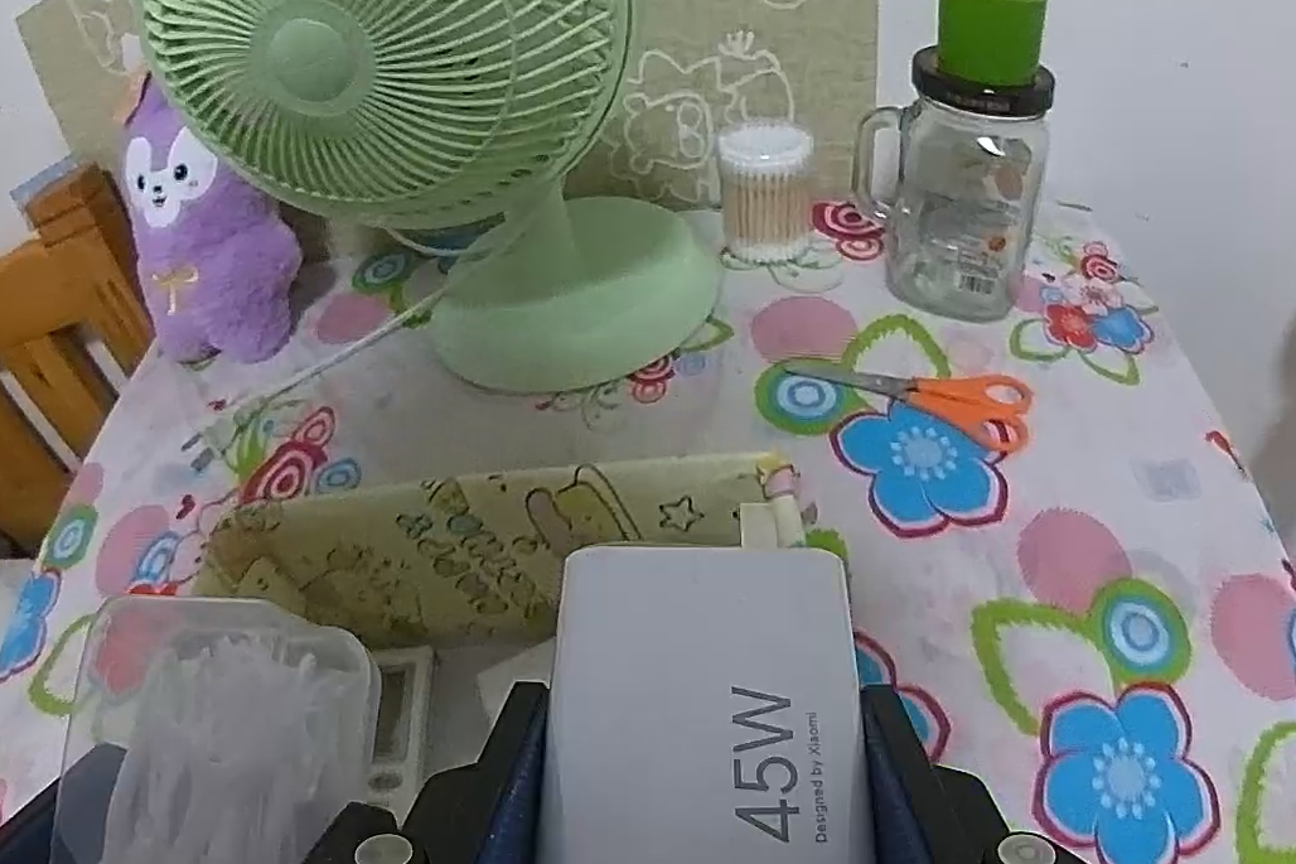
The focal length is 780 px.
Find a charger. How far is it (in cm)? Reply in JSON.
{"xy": [706, 797], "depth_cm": 9.7}
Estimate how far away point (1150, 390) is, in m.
0.368
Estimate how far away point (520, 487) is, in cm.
23.3
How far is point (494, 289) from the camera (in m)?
0.420
